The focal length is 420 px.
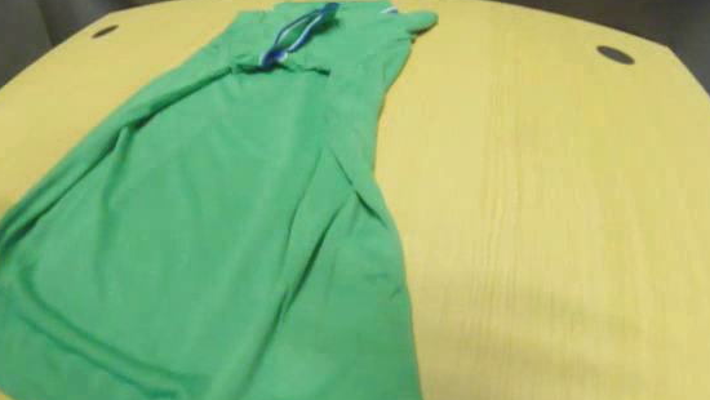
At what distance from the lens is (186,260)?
22.6 cm

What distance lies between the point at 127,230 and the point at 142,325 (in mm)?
80

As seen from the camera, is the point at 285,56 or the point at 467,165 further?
the point at 285,56

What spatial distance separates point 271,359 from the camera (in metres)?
0.183

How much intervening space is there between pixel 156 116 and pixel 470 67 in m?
0.295

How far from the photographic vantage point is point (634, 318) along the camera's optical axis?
0.609 ft

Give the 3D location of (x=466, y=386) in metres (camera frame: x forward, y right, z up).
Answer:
(0.168, 0.052, -0.096)

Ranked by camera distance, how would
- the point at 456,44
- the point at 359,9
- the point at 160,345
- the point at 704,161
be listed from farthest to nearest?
the point at 359,9 > the point at 456,44 > the point at 704,161 > the point at 160,345

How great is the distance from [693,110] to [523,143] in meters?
0.281

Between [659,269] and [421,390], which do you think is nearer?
[421,390]

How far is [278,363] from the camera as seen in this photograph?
18.1 centimetres

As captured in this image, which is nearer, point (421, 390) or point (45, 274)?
point (421, 390)

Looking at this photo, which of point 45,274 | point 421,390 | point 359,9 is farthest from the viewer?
point 359,9

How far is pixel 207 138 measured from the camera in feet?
1.004

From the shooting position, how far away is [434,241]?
23.0 cm

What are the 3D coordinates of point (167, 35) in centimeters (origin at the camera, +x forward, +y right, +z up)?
(51.7, -27.1, 28.4)

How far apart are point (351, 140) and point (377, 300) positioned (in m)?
0.137

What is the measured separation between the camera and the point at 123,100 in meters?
0.379

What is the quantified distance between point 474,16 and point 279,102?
0.346 meters

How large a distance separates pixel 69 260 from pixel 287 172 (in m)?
0.164

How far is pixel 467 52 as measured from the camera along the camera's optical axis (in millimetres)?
409

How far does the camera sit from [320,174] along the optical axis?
266mm

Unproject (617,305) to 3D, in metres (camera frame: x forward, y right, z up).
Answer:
(0.192, 0.148, -0.061)
